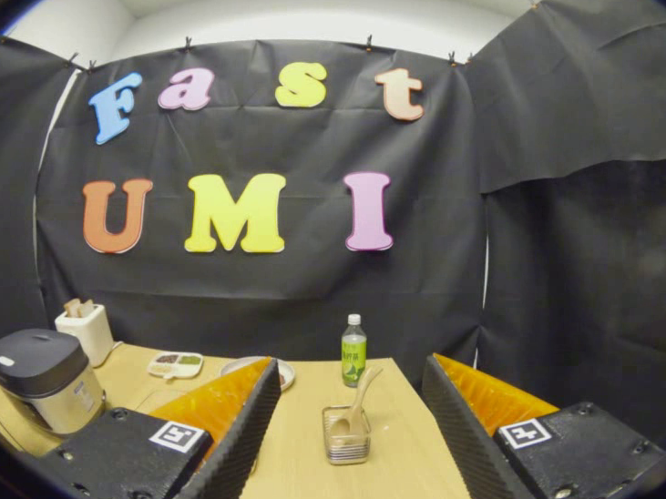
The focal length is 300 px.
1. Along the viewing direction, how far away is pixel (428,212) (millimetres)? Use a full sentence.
In this image, the depth of pixel (428,212) is roughly 1100 millimetres.
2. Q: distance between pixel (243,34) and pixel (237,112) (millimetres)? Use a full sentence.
The 3D distance between pixel (243,34) and pixel (237,112) comes to 581 millimetres.
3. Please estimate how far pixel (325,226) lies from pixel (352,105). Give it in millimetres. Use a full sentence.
Pixel (325,226) and pixel (352,105) are 604 millimetres apart.
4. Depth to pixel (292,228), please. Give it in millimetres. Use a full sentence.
Seen from the camera, pixel (292,228) lies at a depth of 1050 millimetres.
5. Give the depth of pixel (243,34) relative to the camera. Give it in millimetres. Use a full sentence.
Pixel (243,34) appears at a camera distance of 1020 millimetres.
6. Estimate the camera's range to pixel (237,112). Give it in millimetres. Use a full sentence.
The camera is separated from pixel (237,112) by 1029 millimetres.
